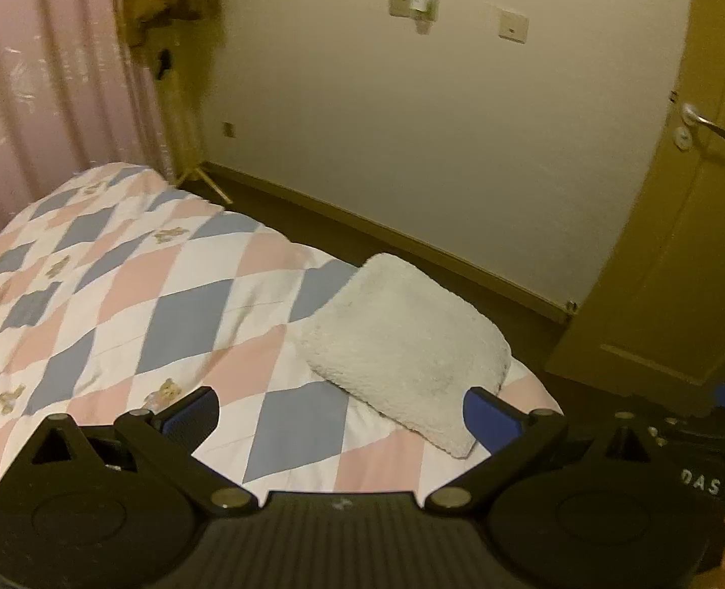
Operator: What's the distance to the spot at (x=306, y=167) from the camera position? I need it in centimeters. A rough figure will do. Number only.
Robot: 176
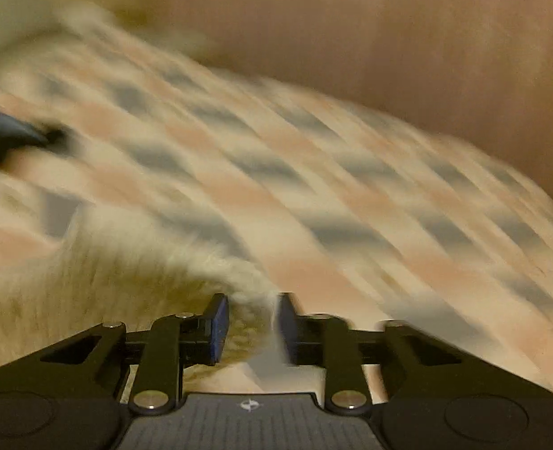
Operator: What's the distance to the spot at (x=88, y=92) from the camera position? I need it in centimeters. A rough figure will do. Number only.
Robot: 82
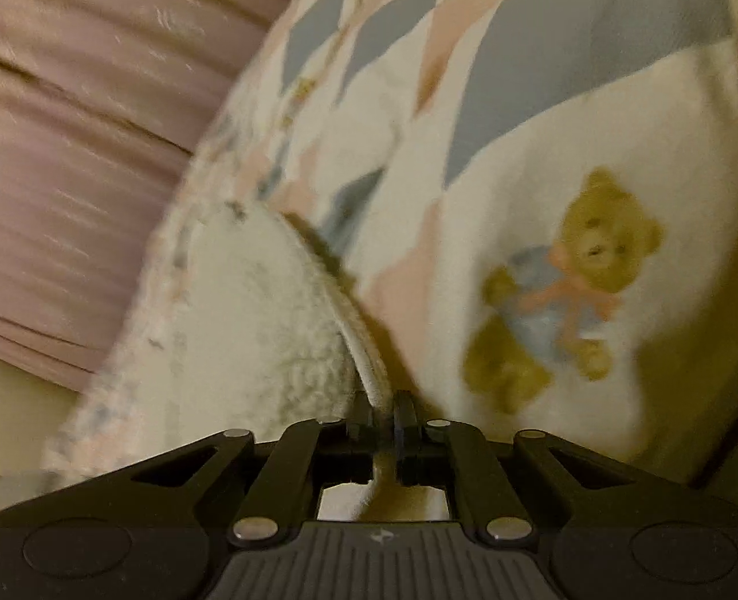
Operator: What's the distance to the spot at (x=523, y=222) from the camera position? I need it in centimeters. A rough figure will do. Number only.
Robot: 12
